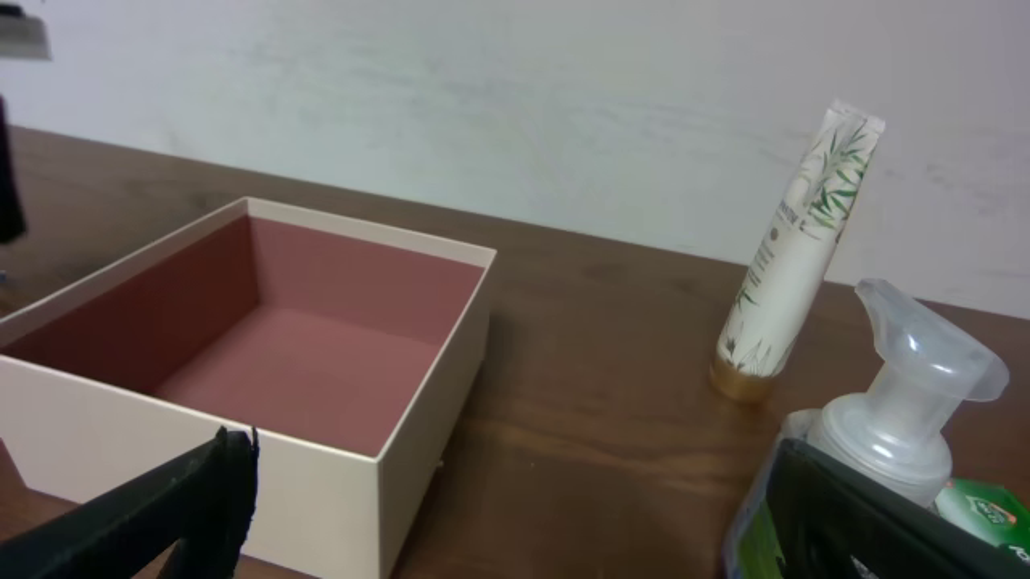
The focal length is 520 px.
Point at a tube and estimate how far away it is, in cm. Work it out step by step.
Location: (774, 298)
Opposite edges: (730, 397), (857, 110)
Size in the image = √((857 − 730)² + (397 − 110)²) = 314 px
Physical size ≈ 20.4 cm
Depth = focal length × physical size / size in the image = 520 × 20.4 / 314 = 33.8 cm
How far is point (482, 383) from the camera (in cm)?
36.9
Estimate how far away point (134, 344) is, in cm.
30.1
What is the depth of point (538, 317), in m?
0.448
